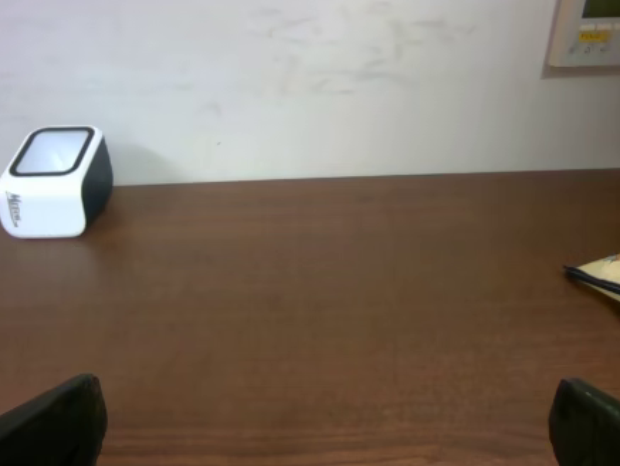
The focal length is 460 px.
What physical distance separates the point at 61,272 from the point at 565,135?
637 millimetres

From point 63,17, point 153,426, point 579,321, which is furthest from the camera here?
point 63,17

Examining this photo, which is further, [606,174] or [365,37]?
[606,174]

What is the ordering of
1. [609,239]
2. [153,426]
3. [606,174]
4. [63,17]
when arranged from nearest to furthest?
1. [153,426]
2. [609,239]
3. [63,17]
4. [606,174]

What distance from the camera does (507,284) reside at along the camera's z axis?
16.18 inches

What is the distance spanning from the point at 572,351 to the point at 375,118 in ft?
1.219

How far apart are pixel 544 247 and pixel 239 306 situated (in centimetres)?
31.1

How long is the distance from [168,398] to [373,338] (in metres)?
0.154

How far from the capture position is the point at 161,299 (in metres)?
0.408

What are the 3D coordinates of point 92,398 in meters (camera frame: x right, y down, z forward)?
(-0.043, 0.033, 0.093)

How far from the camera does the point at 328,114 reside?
0.595m

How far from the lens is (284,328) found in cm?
36.9

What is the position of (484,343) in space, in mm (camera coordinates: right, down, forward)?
(134, 84, 348)

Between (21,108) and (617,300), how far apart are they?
687 mm

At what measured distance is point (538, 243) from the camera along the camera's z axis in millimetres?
472

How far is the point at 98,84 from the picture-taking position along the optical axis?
569 mm

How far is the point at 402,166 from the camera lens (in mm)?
633

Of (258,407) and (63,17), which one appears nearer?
(258,407)

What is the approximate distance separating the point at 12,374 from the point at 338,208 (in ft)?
1.165

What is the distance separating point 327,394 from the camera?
1.020 feet

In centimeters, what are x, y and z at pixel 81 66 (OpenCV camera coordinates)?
(-27.4, -20.1, 55.9)

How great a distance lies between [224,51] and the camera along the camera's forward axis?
1.820 feet
